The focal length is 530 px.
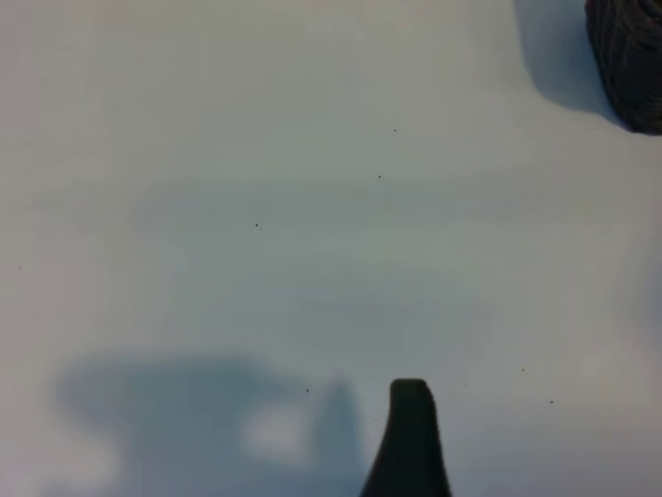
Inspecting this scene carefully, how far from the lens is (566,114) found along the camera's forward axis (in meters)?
0.394

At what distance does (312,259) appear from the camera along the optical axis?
0.330m

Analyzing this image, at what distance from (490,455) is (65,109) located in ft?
1.168

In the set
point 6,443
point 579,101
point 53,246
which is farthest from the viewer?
point 579,101

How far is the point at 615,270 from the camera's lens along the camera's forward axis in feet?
1.089

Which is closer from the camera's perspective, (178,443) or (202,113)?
(178,443)

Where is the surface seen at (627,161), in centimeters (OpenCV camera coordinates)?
(20.1, -5.1, 37.4)

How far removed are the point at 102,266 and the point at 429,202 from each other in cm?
20.8

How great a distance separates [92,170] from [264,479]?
0.744 ft

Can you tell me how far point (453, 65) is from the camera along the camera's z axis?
0.416m

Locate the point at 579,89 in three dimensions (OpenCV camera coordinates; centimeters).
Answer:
(18.3, -11.0, 40.7)

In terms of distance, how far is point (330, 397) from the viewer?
28.9cm

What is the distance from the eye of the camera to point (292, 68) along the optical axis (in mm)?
410

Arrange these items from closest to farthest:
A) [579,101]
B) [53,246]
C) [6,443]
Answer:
[6,443]
[53,246]
[579,101]

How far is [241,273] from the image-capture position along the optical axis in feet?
1.063

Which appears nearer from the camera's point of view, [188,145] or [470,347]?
[470,347]

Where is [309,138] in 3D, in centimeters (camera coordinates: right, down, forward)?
(-2.0, -6.8, 37.7)

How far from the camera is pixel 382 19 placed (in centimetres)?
44.0

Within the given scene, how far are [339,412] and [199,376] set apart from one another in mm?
79

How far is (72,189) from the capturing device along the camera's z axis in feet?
1.149

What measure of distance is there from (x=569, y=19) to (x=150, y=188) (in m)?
0.361

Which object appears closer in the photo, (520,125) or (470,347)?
(470,347)

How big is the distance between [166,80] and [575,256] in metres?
0.311
